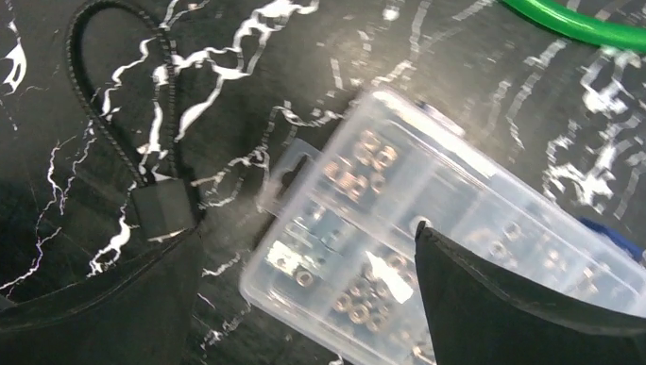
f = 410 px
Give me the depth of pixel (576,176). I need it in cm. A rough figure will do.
26 centimetres
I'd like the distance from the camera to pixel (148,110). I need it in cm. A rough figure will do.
24 centimetres
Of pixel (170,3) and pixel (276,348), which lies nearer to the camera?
Pixel (170,3)
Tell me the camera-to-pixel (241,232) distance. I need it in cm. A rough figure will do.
26 centimetres
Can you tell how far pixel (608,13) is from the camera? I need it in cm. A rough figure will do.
24 centimetres
